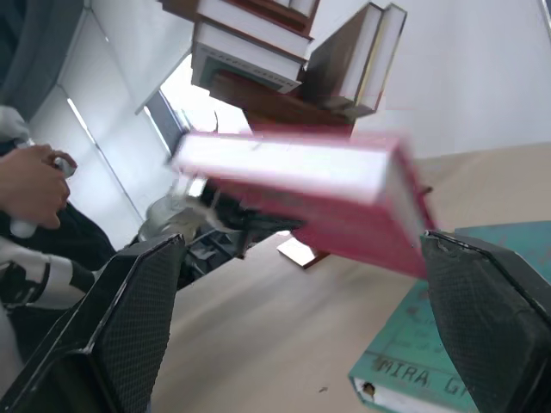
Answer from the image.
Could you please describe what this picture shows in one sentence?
A wrist-level view shows a blurry red book near black gripper fingers above a light tabletop, with a teal book at the lower right, a stack of books behind, and a person's hand and robotic equipment at the left.
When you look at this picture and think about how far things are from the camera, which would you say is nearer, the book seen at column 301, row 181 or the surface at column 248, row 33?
book seen at column 301, row 181
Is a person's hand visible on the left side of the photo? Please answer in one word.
Yes
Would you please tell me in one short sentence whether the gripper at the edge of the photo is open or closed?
The gripper is open.
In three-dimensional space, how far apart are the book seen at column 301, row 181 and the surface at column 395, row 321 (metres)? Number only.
0.193
